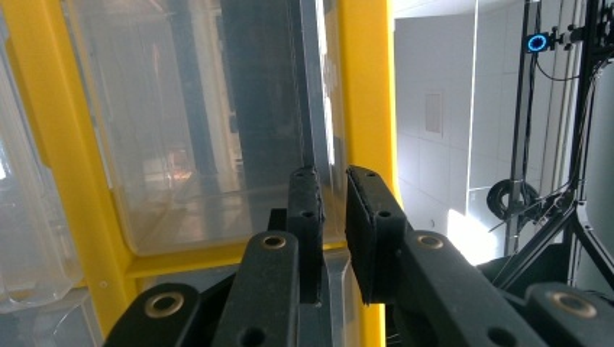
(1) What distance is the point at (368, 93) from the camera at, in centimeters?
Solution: 10.3 centimeters
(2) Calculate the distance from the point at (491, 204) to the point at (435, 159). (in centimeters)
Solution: 79.2 centimeters
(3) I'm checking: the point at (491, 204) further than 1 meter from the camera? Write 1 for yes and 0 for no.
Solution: 1
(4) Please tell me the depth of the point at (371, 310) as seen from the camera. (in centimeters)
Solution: 10.3 centimeters
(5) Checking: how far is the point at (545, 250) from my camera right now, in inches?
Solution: 50.3 inches
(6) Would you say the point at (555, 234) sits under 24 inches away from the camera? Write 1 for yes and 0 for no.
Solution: 0
